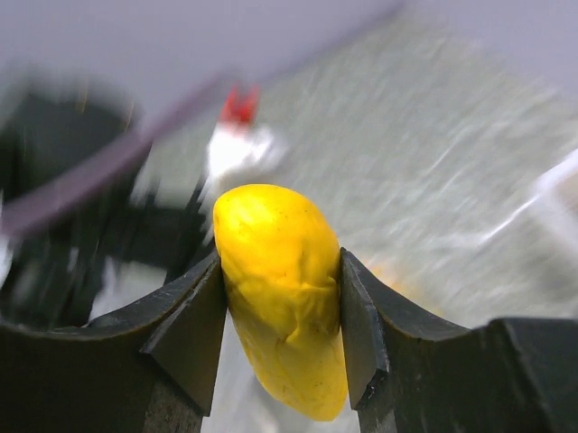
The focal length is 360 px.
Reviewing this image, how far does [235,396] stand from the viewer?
403mm

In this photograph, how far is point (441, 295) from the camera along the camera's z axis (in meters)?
0.414

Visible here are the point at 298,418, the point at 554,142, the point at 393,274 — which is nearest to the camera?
the point at 298,418

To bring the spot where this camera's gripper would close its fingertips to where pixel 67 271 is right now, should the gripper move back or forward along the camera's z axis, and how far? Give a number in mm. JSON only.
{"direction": "forward", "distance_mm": 48}

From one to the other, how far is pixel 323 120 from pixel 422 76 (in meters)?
0.193

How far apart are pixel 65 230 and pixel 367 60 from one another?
632mm

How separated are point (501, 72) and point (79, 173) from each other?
653 mm

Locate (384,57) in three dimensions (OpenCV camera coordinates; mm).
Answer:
(168, -300, 671)

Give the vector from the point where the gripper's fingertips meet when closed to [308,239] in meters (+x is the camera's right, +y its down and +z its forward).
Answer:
(0.009, -0.010, -0.030)

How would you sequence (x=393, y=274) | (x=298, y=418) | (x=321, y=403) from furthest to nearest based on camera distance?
(x=393, y=274) → (x=298, y=418) → (x=321, y=403)

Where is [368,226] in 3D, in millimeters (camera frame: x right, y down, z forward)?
(99, 16, 482)

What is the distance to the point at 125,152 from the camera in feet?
0.562

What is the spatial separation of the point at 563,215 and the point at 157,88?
615 mm

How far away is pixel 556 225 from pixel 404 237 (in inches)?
6.78

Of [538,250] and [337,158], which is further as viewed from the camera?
[337,158]

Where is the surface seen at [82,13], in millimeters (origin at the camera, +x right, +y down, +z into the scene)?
(-295, -277, 484)

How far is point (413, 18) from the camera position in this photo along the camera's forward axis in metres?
0.716

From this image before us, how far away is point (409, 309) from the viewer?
3.33 inches

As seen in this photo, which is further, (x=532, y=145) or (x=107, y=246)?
(x=532, y=145)

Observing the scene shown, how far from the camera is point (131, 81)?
0.575 meters

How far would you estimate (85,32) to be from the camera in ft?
1.640

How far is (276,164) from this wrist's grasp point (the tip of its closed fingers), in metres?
0.093

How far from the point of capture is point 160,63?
1.900ft

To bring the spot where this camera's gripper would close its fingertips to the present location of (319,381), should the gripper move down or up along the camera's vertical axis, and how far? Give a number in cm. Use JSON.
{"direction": "down", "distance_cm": 4.6}

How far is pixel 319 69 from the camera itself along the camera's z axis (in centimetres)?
69.3

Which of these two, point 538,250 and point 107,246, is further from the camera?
point 538,250

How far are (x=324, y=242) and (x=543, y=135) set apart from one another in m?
0.527
